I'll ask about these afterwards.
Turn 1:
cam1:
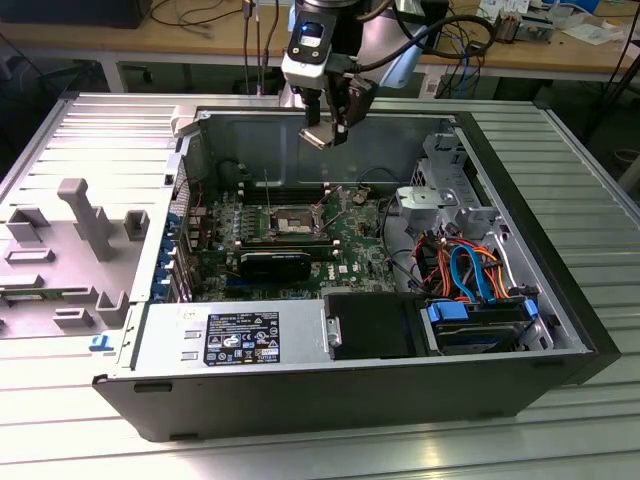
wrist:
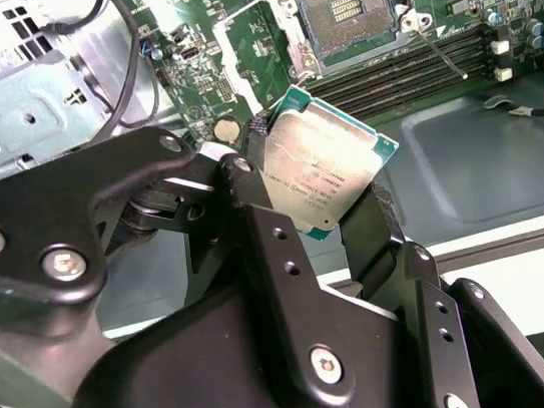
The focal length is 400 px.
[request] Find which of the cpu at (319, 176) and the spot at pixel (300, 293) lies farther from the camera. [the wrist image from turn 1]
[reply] cpu at (319, 176)
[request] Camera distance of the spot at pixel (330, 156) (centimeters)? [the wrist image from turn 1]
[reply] 14.6
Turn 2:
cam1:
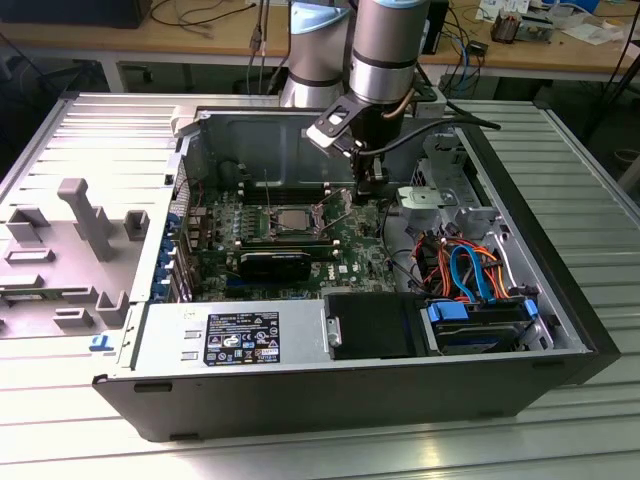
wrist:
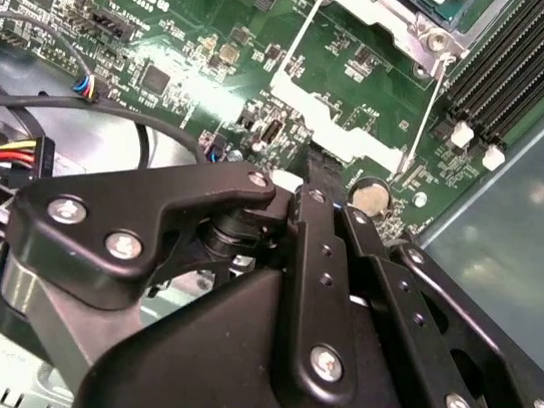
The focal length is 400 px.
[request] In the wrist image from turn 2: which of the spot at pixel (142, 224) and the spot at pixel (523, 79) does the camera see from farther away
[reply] spot at pixel (523, 79)
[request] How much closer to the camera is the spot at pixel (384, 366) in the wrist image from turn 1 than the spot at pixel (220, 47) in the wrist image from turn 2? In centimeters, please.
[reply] 9.9
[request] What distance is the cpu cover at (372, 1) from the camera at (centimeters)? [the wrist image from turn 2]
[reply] 15.8
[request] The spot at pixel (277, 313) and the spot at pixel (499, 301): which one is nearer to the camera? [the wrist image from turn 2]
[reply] spot at pixel (277, 313)
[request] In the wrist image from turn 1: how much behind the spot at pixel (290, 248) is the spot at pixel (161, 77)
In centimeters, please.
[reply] 20.1
